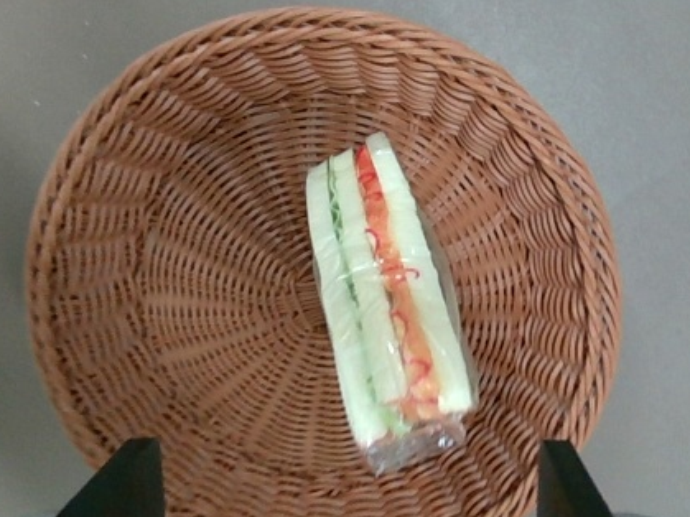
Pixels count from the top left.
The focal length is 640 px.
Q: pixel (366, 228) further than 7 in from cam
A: Yes
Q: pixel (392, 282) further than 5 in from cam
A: Yes
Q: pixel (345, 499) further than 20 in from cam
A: No
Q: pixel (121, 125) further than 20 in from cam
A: No
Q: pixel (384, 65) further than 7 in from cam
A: Yes
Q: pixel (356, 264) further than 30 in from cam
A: No
